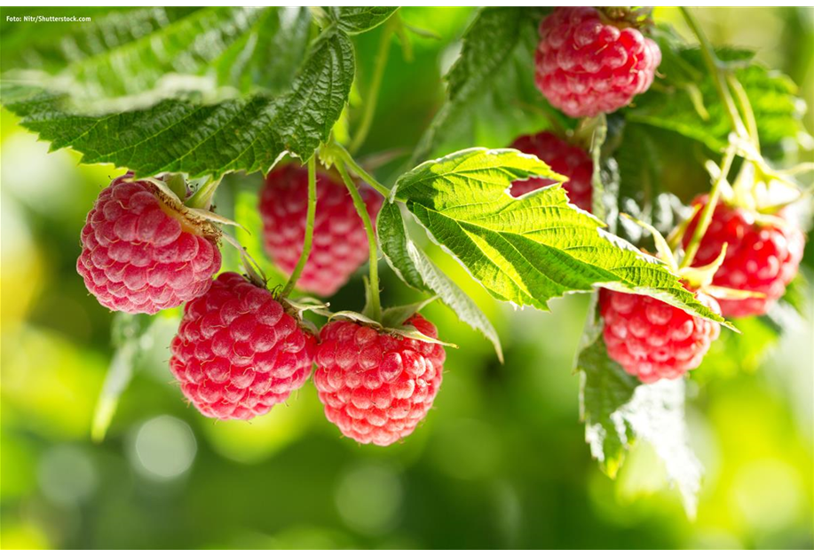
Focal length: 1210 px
Question: How far away from the viewer does the raspberry stem located at column 371, row 241 sit, in cm?
Answer: 18.0 centimeters

Question: How far from the camera would you say the green leaf located at column 526, row 234 is, in cm?
Answer: 17.1 centimeters

Question: What's the camera's distance to the spot at pixel column 106, row 47, in cm?
Answer: 13.6 centimeters

Question: checking depth order, the spot at pixel column 220, row 16 or the spot at pixel column 182, row 282 nearer the camera?
Answer: The spot at pixel column 220, row 16

Question: How far does the raspberry located at column 239, row 351 lie from the point of view of this shot, in cm?
Answer: 17.8 centimeters

Question: what depth is the spot at pixel column 145, row 304 at
(in cm)
Answer: 17.2 centimeters

